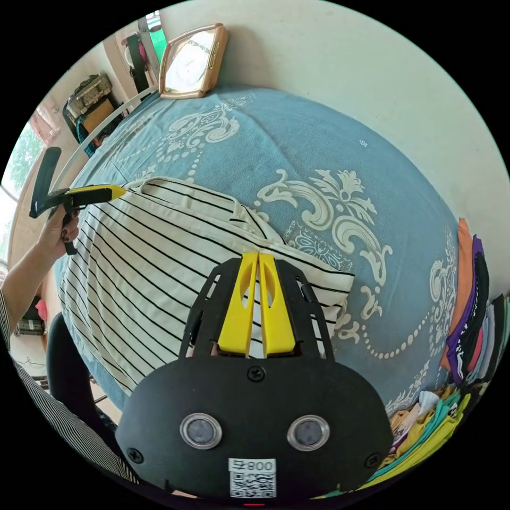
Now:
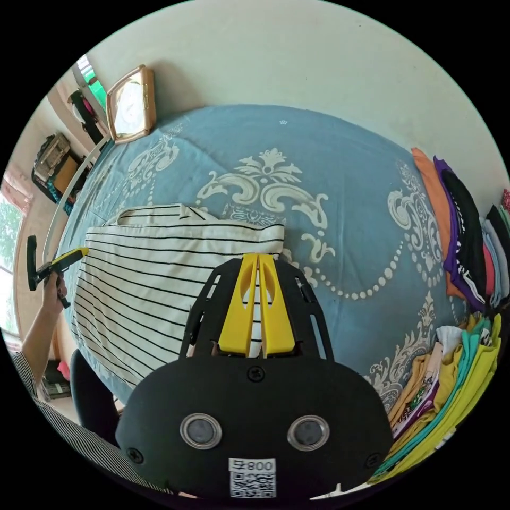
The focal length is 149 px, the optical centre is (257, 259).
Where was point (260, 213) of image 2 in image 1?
[328, 247]
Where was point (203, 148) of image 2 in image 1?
[272, 136]
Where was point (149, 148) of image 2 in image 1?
[200, 112]
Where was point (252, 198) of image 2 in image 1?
[324, 225]
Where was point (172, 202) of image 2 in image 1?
[221, 190]
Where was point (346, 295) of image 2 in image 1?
[375, 354]
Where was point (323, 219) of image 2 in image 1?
[383, 274]
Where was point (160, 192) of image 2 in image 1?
[207, 170]
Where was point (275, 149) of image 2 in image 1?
[354, 173]
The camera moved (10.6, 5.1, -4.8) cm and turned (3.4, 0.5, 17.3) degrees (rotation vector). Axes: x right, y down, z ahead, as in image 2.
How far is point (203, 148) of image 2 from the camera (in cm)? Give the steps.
In image 1: (272, 136)
Lens distortion: too large to triangulate
Estimated depth ≈ 36.2 cm
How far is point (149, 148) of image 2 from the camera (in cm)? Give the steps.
In image 1: (200, 112)
Lens distortion: too large to triangulate
Estimated depth ≈ 42.4 cm
